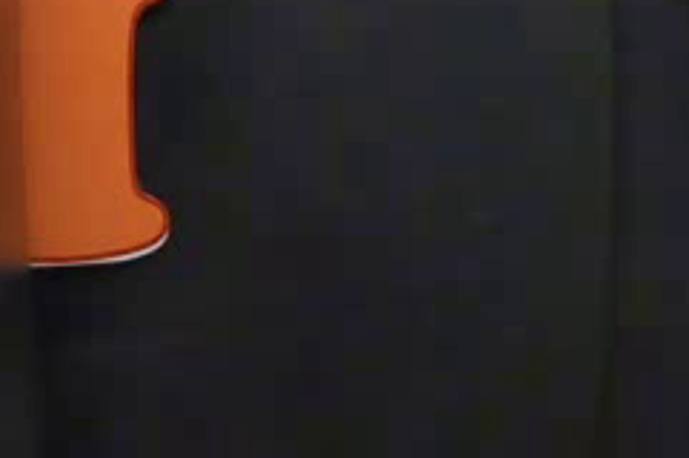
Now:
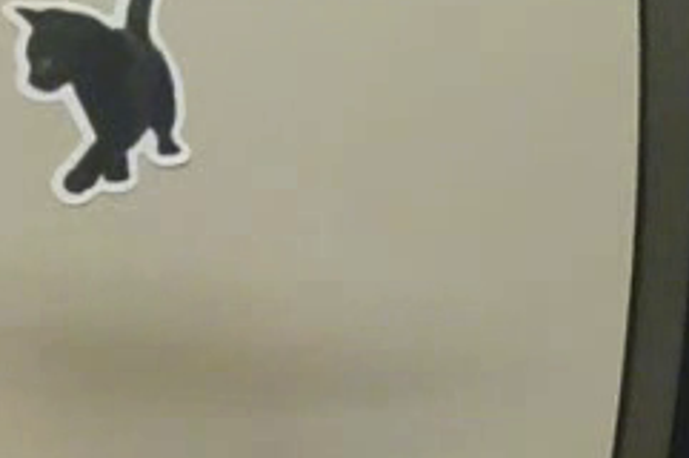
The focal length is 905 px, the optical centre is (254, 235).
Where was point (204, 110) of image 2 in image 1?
out of view
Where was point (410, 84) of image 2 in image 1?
out of view
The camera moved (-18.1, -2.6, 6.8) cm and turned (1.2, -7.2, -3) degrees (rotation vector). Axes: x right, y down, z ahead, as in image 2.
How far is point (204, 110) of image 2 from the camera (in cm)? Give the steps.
Same point in image 1: out of view, so can't triangulate
Depth by eye ≈ 18.9 cm
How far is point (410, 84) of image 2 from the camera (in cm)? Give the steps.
Same point in image 1: out of view, so can't triangulate
Depth by eye ≈ 19.6 cm
